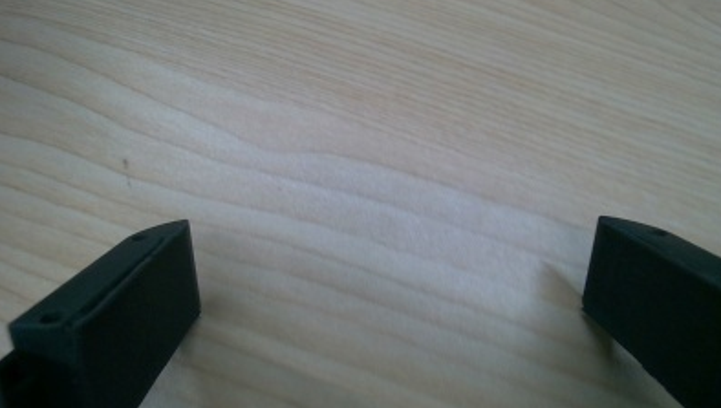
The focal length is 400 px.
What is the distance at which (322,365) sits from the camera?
0.089 m

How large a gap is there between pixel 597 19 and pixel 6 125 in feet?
0.649

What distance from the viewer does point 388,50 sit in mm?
133

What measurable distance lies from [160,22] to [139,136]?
50 mm

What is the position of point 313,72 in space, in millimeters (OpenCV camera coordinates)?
(-15, -43, 129)

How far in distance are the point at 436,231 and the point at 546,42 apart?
0.082m

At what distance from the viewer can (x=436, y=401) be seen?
0.086m

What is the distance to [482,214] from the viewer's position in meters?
0.106

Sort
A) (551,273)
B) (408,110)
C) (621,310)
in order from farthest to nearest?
(408,110), (551,273), (621,310)

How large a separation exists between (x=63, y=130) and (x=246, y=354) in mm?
89

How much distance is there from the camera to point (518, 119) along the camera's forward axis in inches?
4.74

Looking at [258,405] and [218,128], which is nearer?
[258,405]

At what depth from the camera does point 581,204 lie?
10.8 centimetres

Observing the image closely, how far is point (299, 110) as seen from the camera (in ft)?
0.399

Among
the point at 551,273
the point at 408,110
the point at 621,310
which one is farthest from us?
the point at 408,110

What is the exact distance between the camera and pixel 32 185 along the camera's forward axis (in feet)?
0.359

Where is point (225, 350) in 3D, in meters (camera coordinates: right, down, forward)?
(-0.031, 0.033, 0.090)

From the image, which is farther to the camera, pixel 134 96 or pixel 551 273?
pixel 134 96

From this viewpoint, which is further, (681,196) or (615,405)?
(681,196)

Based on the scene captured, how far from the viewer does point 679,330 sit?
0.063 meters

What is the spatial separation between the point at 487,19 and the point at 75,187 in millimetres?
142

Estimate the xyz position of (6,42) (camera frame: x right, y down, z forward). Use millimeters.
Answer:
(-121, -55, 134)

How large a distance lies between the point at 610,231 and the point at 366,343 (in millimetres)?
56
